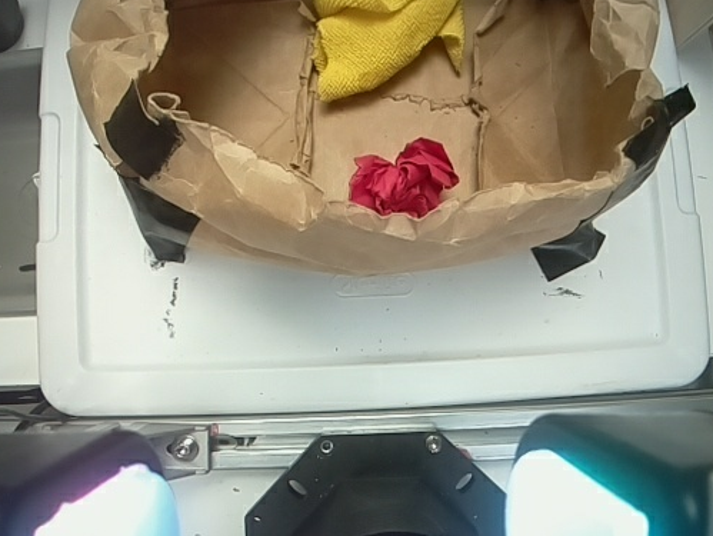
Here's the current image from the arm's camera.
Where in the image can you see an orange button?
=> I don't see an orange button.
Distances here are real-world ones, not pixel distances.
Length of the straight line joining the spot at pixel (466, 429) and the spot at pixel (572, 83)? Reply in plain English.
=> Estimated: 217 mm.
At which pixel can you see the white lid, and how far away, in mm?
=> (360, 330), 277 mm
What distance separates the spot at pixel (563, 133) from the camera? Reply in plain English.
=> Its depth is about 294 mm.
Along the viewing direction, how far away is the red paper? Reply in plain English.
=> The camera is 248 mm from the red paper.
